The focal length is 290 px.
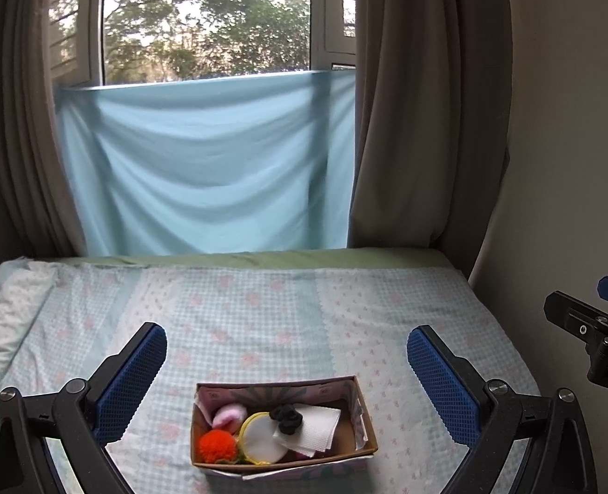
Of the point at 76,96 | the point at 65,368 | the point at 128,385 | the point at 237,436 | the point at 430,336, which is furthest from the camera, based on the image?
the point at 76,96

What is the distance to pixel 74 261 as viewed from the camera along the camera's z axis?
2.927 ft

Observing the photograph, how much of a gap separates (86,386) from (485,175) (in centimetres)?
115.3

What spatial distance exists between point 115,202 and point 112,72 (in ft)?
1.90

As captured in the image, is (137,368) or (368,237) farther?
(368,237)

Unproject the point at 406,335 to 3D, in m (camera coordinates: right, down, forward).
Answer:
(0.283, 0.241, 0.723)

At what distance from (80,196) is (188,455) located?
1.18 meters

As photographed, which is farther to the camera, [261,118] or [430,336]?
[261,118]

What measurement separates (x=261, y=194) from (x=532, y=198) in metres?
1.03

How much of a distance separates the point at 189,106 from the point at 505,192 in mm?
1225

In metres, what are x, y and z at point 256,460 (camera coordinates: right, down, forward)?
(-0.080, 0.392, 0.412)

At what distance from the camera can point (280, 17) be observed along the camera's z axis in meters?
0.80

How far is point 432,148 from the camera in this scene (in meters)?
0.84

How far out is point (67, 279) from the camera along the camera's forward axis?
800 mm

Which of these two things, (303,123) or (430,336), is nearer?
(430,336)

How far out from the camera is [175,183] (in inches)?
41.82

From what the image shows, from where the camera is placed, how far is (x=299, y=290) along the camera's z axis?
2.840ft

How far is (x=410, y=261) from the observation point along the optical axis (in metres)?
1.00

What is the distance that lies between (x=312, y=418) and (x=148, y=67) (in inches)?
48.64

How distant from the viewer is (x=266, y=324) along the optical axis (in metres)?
0.75

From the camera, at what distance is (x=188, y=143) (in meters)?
0.99

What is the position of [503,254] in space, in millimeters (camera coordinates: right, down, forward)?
(760, 31, 899)

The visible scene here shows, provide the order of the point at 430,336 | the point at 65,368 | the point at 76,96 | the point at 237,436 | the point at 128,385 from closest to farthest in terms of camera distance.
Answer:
the point at 128,385 < the point at 430,336 < the point at 237,436 < the point at 65,368 < the point at 76,96
